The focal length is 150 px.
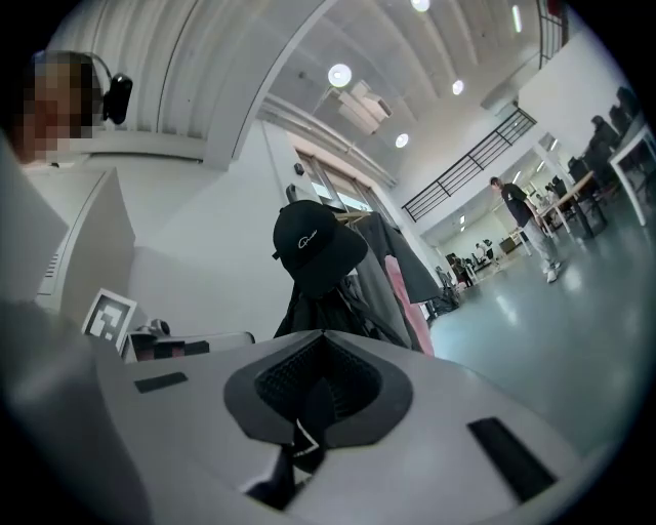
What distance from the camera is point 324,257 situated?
290 mm

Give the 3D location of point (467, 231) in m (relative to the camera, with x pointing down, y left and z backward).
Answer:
(-1.102, -5.949, -5.066)

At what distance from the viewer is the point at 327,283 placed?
26.9cm

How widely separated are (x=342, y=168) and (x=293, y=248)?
4.61 metres

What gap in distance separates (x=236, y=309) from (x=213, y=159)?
1215 mm

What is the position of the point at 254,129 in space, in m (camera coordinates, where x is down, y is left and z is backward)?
(-2.010, 1.105, -1.898)

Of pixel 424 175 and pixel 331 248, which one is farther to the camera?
pixel 424 175

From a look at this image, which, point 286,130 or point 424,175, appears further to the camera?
point 424,175

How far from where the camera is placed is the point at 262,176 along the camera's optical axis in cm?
137.6

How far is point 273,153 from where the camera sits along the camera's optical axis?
174.3 cm

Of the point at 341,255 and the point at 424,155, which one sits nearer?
the point at 341,255

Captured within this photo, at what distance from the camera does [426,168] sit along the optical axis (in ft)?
14.90

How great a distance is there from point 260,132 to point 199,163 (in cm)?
151.5

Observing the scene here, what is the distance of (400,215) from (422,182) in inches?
71.17

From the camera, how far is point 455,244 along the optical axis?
17.972 ft

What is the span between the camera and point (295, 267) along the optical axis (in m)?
0.31

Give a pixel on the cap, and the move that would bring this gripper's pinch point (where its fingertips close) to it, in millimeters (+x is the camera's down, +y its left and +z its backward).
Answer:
(315,246), offset (-74, 12, -189)

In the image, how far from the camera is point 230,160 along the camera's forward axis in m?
1.06
